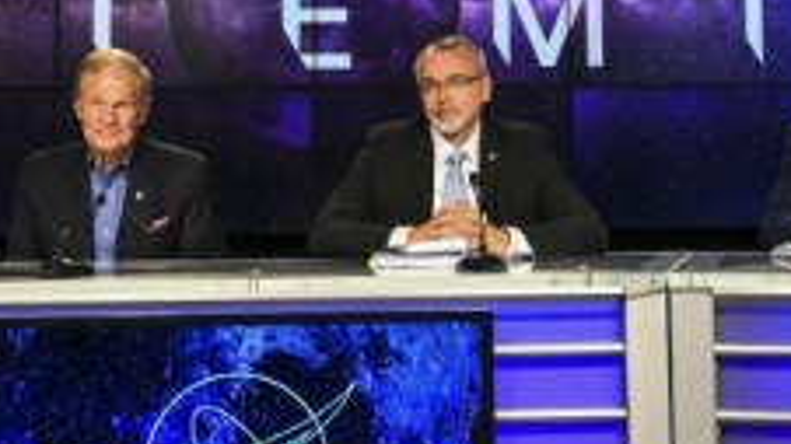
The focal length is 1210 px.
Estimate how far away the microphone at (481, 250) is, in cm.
243.8
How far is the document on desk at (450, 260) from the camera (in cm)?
247.7
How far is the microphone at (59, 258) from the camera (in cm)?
242.2
